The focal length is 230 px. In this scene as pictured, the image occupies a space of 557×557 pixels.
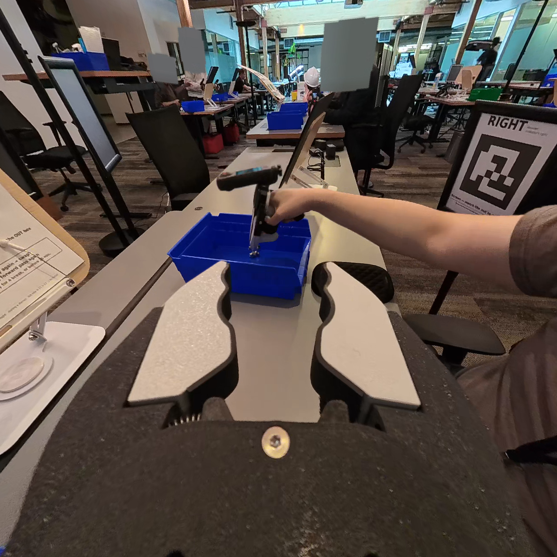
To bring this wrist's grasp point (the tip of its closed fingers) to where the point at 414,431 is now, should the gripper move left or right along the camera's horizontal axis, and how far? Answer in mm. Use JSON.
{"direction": "right", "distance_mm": 33}

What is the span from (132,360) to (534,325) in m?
1.93

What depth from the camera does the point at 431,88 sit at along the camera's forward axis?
14.558 ft

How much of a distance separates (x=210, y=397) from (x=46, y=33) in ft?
26.79

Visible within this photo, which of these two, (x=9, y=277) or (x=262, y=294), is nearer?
(x=9, y=277)

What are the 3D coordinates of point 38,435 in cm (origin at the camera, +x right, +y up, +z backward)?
(-34.6, -22.6, -33.7)

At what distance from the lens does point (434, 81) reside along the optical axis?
4882 millimetres

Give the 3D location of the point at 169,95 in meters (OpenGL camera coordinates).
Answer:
(-1.429, 2.406, -3.065)

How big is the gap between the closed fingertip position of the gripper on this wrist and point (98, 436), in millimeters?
109

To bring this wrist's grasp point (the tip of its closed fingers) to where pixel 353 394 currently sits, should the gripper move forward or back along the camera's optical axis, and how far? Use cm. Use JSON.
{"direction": "back", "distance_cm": 8.0}

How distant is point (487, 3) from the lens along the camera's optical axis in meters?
4.84

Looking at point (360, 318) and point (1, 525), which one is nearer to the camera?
point (360, 318)

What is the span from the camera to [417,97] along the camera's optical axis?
4199 millimetres

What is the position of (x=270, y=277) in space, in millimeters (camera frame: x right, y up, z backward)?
(-17, 3, -486)

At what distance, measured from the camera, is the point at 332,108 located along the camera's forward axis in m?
1.97

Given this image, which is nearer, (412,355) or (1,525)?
(412,355)

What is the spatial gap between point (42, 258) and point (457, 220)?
0.68 m

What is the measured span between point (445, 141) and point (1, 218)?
19.509ft

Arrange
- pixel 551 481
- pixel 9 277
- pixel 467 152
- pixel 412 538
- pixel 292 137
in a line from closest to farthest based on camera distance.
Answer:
1. pixel 412 538
2. pixel 551 481
3. pixel 9 277
4. pixel 467 152
5. pixel 292 137

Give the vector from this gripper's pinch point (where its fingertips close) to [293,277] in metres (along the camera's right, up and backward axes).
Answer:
(0.032, -0.007, -0.331)

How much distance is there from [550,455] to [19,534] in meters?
0.45

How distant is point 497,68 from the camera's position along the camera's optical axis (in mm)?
4562

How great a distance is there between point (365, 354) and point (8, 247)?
0.49 metres

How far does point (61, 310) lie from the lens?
0.53 meters

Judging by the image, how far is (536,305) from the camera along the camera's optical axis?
1.41 m

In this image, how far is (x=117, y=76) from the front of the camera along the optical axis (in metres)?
1.81

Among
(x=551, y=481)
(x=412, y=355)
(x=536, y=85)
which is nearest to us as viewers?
(x=412, y=355)
